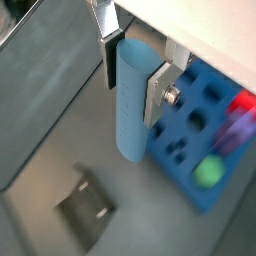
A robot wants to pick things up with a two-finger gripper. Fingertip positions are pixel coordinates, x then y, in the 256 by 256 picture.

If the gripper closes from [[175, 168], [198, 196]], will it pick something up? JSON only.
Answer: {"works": false, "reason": "slips"}

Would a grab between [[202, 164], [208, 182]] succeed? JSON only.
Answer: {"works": false, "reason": "too_narrow"}

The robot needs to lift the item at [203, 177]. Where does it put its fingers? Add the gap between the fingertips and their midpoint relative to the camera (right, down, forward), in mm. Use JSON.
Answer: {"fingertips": [[197, 155], [213, 191]], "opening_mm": 60, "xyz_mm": [167, 71, 323]}

